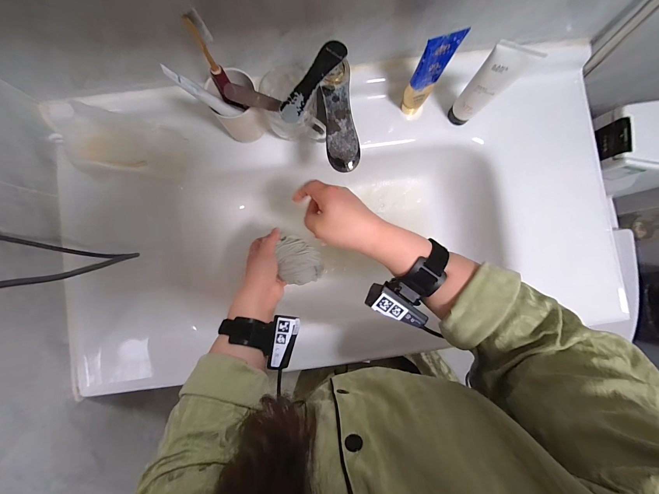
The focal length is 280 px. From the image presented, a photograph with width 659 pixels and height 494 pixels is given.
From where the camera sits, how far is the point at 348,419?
28.2 centimetres

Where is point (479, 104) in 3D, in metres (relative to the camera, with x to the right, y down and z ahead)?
(0.227, -0.217, 0.427)

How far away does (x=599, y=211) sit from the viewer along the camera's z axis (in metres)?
0.496

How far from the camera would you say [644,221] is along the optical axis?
121.6 cm

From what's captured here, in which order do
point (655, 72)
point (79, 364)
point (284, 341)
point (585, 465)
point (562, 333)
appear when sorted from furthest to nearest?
point (655, 72) → point (79, 364) → point (284, 341) → point (562, 333) → point (585, 465)

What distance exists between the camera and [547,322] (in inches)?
10.77

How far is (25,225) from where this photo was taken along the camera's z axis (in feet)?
1.307

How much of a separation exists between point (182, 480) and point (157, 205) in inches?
15.38

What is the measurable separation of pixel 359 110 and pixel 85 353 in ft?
2.151

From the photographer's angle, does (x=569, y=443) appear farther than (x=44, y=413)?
No

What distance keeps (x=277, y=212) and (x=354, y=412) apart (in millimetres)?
424

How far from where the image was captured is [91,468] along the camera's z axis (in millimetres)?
456

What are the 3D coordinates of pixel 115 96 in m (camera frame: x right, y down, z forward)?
(-0.316, -0.222, 0.414)

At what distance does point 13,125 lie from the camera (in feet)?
1.314

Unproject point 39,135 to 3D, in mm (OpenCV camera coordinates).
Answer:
(-449, -172, 434)

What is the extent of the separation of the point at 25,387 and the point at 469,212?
73.6 cm

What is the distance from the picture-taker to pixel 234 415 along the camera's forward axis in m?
0.326

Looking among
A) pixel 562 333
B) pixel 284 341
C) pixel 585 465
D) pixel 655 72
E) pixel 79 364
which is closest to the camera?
pixel 585 465

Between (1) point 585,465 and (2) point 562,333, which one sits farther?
(2) point 562,333

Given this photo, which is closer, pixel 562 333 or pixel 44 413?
pixel 562 333

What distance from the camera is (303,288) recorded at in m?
0.568

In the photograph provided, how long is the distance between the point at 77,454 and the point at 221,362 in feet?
1.092

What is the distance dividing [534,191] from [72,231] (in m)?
0.888
